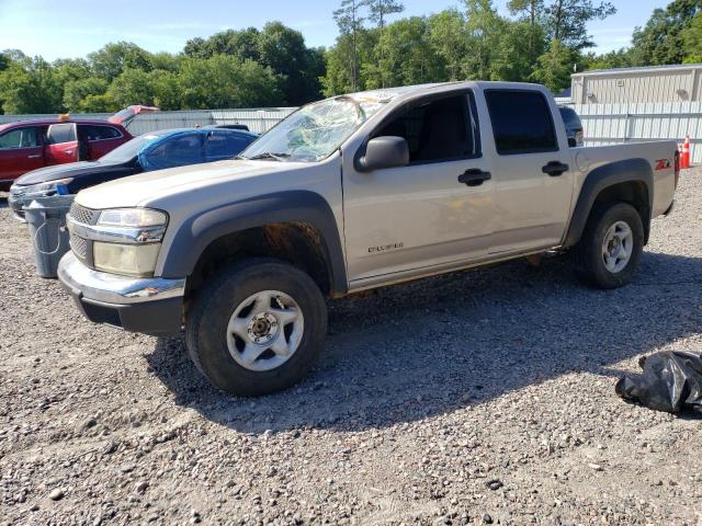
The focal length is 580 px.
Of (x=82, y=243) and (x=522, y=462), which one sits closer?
(x=522, y=462)

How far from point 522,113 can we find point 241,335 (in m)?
3.10

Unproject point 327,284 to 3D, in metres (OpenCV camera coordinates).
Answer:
(-0.17, 0.15, 4.12)

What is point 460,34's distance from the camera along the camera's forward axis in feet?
181

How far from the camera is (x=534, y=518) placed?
257 centimetres

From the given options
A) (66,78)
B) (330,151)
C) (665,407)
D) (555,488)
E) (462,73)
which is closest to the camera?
(555,488)

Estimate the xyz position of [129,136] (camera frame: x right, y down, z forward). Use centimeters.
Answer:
(-490, -281, 1280)

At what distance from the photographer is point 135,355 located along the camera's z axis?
4469mm

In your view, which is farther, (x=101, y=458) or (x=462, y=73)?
(x=462, y=73)

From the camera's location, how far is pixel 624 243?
19.2 feet

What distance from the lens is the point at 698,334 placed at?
4582 mm

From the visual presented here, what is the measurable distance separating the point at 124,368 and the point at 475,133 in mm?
3263

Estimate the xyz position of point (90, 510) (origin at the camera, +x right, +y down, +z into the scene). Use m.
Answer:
(-1.21, 1.15, 2.69)

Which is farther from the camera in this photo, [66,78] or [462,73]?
[66,78]

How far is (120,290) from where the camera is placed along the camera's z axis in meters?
3.34

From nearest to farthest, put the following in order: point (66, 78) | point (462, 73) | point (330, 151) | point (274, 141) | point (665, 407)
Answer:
point (665, 407)
point (330, 151)
point (274, 141)
point (462, 73)
point (66, 78)

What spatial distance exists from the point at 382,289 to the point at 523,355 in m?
1.90

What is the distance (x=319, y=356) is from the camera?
158 inches

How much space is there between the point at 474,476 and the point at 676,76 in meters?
28.2

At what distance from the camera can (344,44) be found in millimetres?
60969

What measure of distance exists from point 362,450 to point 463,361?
1.36 m

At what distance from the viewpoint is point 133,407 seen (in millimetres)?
3664

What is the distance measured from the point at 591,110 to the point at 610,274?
47.1 ft
